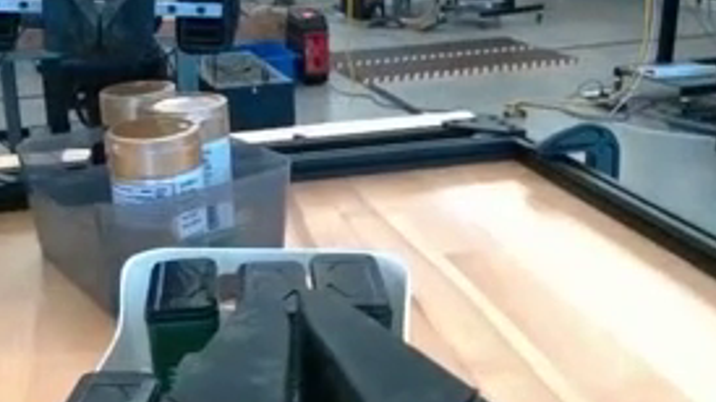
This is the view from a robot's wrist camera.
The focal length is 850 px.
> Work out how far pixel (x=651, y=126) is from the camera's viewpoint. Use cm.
about 398.0 centimetres
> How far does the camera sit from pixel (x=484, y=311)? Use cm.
about 51.8 centimetres
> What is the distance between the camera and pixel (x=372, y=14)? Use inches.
about 206.0 inches
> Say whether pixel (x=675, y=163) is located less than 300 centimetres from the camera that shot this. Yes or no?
no
